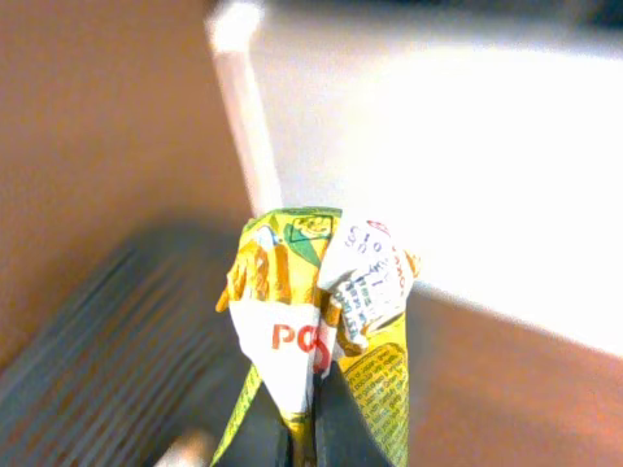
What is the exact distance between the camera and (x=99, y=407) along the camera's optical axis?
41.7 cm

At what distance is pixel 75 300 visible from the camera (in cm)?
42.6

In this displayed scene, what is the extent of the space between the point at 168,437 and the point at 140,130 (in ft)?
1.256

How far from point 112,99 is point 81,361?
10.89 inches

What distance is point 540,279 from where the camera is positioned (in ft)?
1.941

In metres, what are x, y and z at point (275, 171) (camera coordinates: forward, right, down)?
(0.699, -0.059, -0.102)

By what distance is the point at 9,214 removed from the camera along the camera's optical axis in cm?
38.5

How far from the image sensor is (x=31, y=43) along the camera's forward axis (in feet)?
1.250

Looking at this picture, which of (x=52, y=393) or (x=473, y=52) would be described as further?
(x=473, y=52)

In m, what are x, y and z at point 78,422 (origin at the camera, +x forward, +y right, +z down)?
(0.396, -0.222, 0.180)

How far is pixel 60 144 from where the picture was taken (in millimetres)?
417

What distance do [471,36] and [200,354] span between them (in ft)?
1.657

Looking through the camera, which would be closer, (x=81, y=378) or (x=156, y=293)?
(x=81, y=378)

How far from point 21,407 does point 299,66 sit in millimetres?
473

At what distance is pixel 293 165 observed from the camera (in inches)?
26.38

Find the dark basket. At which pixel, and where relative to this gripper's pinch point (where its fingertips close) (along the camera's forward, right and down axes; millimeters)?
[86, 376], offset (307, -216, 105)

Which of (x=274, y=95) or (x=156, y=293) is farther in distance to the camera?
(x=274, y=95)

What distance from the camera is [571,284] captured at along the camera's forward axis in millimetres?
572
